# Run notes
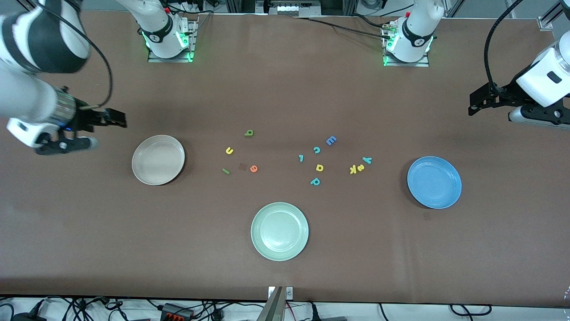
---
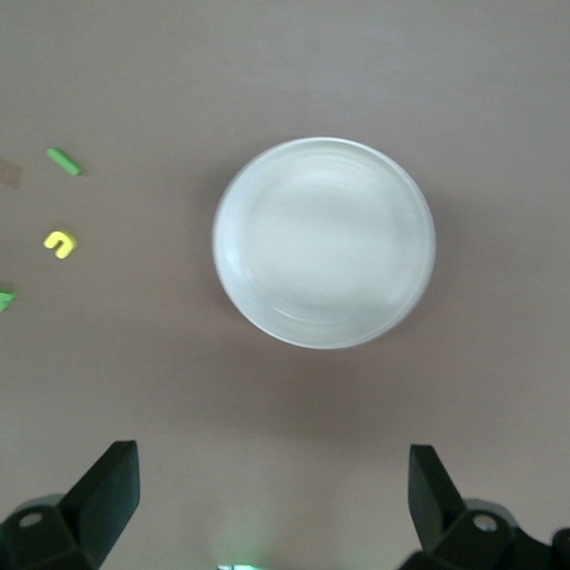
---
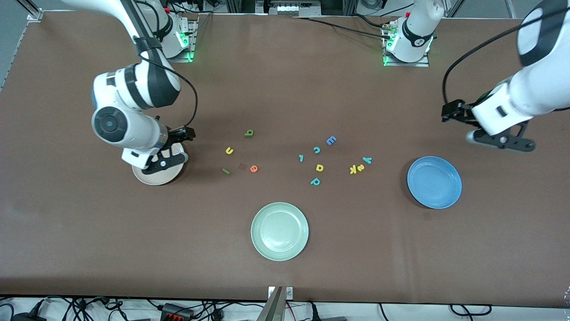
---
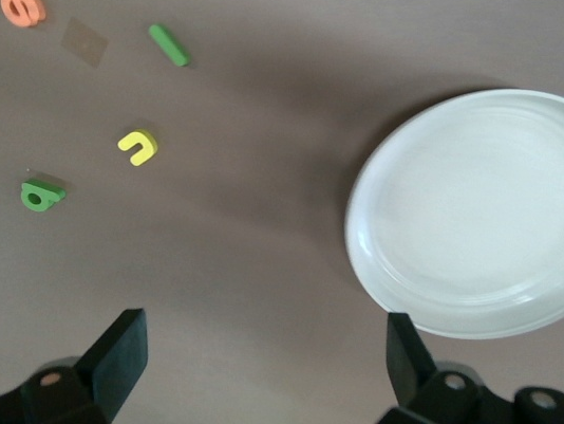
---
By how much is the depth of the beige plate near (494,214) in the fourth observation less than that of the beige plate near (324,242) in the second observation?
13.3cm
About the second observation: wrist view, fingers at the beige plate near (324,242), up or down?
Up
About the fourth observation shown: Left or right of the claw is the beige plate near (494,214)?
Right
